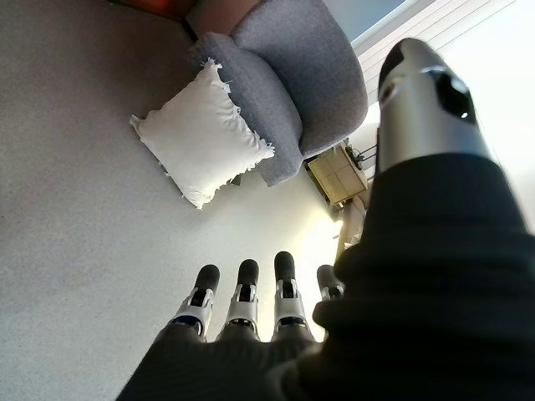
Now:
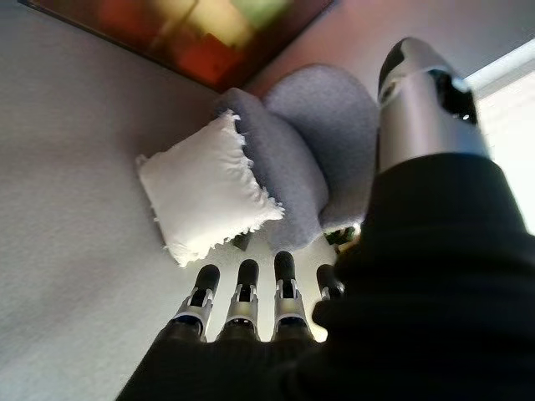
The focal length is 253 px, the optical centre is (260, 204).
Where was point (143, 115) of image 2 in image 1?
[116, 70]
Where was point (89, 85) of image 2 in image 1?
[57, 49]
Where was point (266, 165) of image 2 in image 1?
[254, 110]
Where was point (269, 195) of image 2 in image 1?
[260, 137]
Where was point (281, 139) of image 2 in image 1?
[258, 79]
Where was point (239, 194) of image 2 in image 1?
[238, 142]
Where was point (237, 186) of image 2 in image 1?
[235, 136]
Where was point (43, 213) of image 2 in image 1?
[87, 190]
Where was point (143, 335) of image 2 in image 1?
[191, 261]
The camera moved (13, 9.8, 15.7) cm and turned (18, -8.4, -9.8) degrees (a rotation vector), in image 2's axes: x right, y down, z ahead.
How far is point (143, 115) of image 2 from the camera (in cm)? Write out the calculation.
In image 1: (116, 70)
Lens distortion: small
Without the rotation = (116, 70) rotated by (-18, 8.4, 9.8) degrees = (188, 149)
Parallax in x = 188 - 143 = 45 px
Pixels from centre = 188 - 260 = -72 px
Depth = (focal length * move right - pixels from centre * move ahead) / parallax = (253 * 13 - (-72) * 15.7) / 45 = (3289 - (-1130.4)) / 45 = 4419.4 / 45 = 98.2 cm
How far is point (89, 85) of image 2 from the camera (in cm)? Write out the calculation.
In image 1: (57, 49)
Lens distortion: small
Without the rotation = (57, 49) rotated by (-18, 8.4, 9.8) degrees = (149, 129)
Parallax in x = 149 - 89 = 60 px
Pixels from centre = 149 - 260 = -111 px
Depth = (focal length * move right - pixels from centre * move ahead) / parallax = (253 * 13 - (-111) * 15.7) / 60 = (3289 - (-1742.7)) / 60 = 5031.7 / 60 = 83.9 cm
